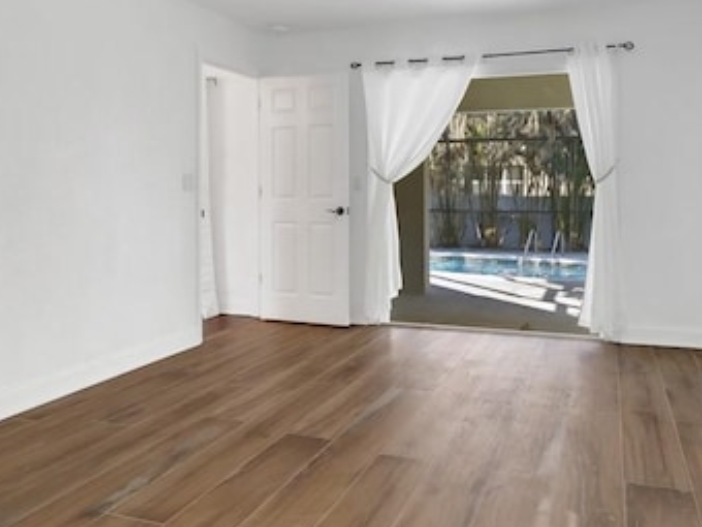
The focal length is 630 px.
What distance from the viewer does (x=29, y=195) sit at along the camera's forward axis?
3.52m

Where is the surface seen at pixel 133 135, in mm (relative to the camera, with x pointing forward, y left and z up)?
(4168, 1385, 835)

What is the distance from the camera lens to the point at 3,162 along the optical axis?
334 centimetres

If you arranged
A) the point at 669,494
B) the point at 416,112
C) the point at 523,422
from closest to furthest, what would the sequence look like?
the point at 669,494, the point at 523,422, the point at 416,112

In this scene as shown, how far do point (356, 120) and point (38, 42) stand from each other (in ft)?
8.28

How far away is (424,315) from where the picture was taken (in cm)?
630

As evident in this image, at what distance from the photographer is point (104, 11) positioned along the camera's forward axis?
387 centimetres

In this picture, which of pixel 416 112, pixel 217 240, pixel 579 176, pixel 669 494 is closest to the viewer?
pixel 669 494

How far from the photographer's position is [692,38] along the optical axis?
419cm

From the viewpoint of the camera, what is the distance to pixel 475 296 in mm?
7292

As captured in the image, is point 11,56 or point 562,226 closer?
point 11,56

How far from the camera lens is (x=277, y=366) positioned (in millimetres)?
4229

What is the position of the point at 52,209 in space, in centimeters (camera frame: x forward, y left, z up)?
(366, 163, 31)

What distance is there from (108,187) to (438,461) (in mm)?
2634

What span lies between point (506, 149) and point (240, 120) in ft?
13.7

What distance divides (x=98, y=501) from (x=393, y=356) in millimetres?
2268

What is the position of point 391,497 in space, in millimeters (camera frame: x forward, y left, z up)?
(2390, -159, -857)

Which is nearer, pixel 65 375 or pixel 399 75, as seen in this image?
pixel 65 375

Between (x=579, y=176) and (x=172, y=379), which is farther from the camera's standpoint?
(x=579, y=176)

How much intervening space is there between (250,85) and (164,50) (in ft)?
4.35

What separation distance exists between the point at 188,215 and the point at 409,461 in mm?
2755

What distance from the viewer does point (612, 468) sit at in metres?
2.54

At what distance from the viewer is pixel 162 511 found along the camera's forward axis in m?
2.37
